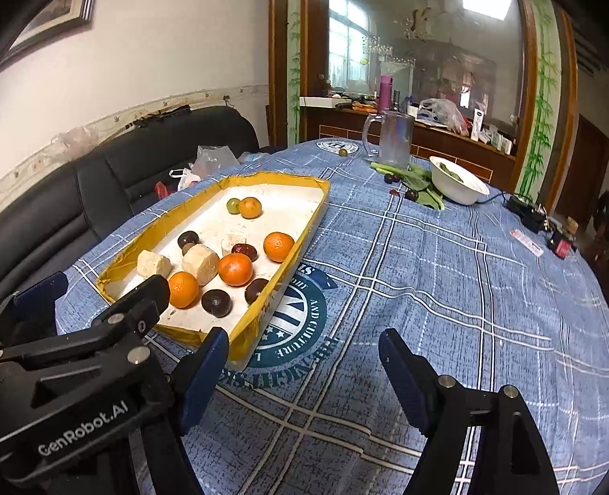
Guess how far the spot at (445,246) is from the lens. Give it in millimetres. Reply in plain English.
Along the camera's viewing axis, the spot at (445,246) is 310 millimetres out.
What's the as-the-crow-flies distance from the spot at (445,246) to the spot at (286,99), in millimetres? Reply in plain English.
Between the spot at (445,246) and the spot at (286,99), the distance is 1575 millimetres.
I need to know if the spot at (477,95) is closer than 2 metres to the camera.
no
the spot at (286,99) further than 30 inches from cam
yes
